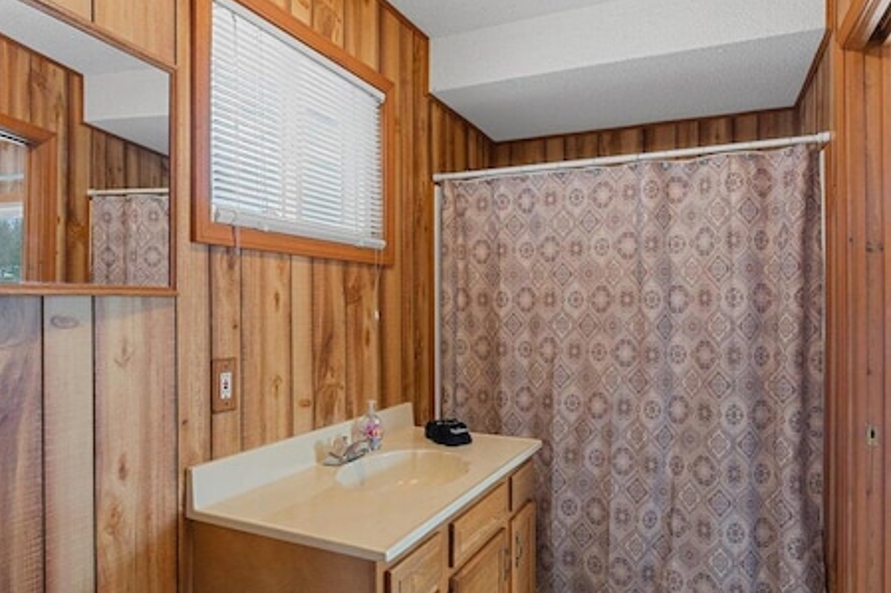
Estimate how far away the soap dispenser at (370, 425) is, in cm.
198.1
